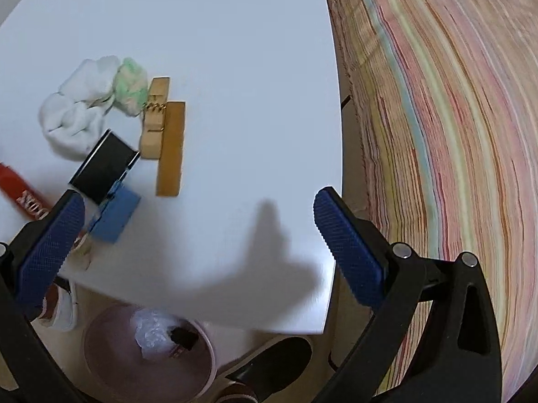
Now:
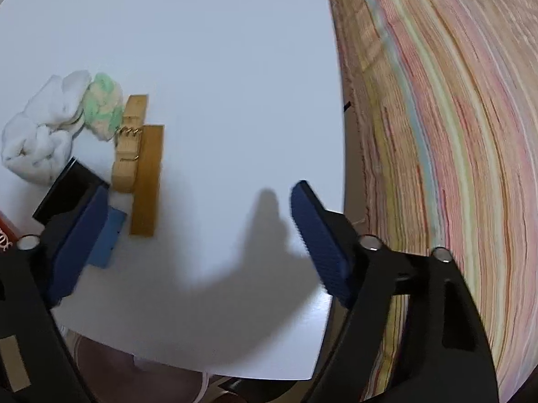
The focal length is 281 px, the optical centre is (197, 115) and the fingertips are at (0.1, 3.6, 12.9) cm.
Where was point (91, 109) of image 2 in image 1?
[121, 88]
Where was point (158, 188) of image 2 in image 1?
[181, 155]
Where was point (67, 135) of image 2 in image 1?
[101, 110]
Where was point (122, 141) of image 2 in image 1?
[149, 116]
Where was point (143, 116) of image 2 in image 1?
[166, 94]
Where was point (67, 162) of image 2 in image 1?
[102, 134]
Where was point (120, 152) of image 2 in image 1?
[147, 124]
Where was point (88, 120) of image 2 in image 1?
[119, 98]
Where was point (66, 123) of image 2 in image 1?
[99, 100]
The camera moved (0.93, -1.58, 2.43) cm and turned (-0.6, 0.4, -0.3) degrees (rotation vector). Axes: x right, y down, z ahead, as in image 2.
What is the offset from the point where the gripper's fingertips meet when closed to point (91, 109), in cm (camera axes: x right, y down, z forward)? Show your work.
In image 1: (121, 88)
Lens distortion: too large to triangulate
Depth by eye ≈ 14.6 cm
Right of the camera ≈ -5.8 cm
Down from the camera ≈ -0.3 cm
From the fingertips = (right, down, depth) - fingertips = (-5.8, -0.3, 14.6) - (0.1, 3.6, 12.9) = (-5.9, -3.9, 1.7) cm
Would the fingertips close on that exact spot? no
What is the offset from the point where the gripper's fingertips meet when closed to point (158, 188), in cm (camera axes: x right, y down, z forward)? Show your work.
In image 1: (181, 155)
Lens distortion: too large to triangulate
Depth by eye ≈ 13.7 cm
Right of the camera ≈ -2.0 cm
Down from the camera ≈ 3.7 cm
From the fingertips = (right, down, depth) - fingertips = (-2.0, 3.7, 13.7) - (0.1, 3.6, 12.9) = (-2.1, 0.1, 0.8) cm
Would the fingertips close on that exact spot? maybe
